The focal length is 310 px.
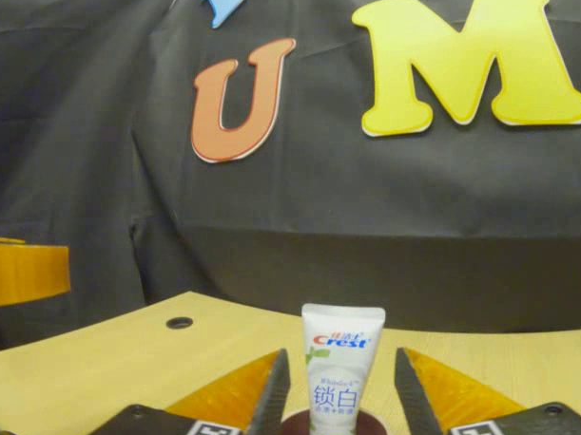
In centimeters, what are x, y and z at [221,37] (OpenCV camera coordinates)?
(-21.0, -53.5, 66.6)

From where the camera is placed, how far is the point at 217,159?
654 millimetres

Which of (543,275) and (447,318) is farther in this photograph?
(447,318)

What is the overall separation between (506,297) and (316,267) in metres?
0.321

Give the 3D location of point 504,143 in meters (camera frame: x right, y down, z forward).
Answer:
(0.281, -0.116, 0.324)

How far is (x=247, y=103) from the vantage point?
598 millimetres

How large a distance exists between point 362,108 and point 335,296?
0.367m

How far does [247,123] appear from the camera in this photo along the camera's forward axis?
59.7 centimetres

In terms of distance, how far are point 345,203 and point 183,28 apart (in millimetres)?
857

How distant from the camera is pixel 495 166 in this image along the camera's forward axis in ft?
1.086

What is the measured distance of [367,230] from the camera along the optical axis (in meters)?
0.458

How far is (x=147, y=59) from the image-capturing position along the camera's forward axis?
2.646 feet

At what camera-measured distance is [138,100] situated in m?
0.805

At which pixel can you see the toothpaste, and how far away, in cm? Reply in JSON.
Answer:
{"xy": [340, 386], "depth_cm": 12.3}

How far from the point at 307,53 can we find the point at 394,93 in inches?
8.45

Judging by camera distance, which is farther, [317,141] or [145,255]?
[145,255]

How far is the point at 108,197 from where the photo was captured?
76.5 centimetres

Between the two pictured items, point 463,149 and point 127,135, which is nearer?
point 463,149
